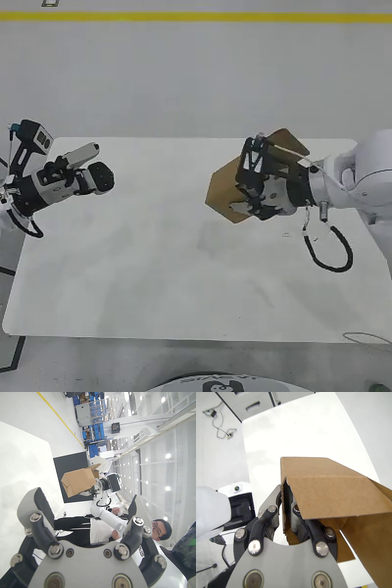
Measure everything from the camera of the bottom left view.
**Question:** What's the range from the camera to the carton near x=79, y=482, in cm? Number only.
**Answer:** 32.4

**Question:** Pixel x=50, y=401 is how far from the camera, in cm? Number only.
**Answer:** 199.5

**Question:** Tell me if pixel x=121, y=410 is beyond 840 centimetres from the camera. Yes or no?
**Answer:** no

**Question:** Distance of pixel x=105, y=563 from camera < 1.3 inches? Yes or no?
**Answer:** no

